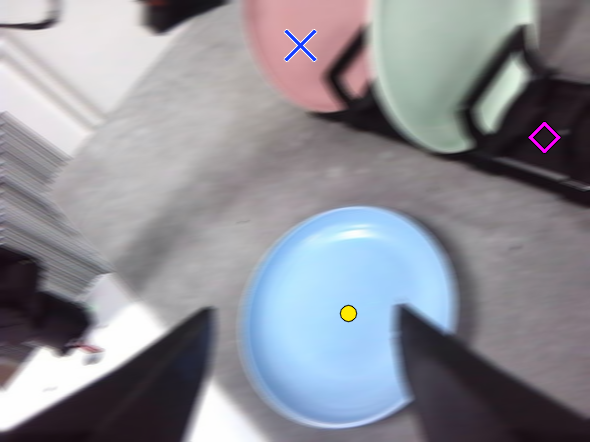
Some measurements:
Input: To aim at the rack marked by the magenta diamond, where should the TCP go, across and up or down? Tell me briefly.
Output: Go 8.7 inches to the right and 0.2 inches up.
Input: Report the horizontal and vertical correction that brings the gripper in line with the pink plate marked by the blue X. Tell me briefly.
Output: Move 0.1 inches to the left and 3.4 inches up.
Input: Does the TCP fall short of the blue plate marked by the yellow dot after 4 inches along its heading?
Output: Yep
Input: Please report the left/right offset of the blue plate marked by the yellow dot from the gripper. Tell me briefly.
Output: It comes to 1.7 inches to the right.
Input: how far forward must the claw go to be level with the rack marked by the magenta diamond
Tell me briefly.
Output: 11.0 inches more.
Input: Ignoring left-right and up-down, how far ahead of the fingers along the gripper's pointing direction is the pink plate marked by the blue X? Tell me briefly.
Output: Still 16.5 inches.
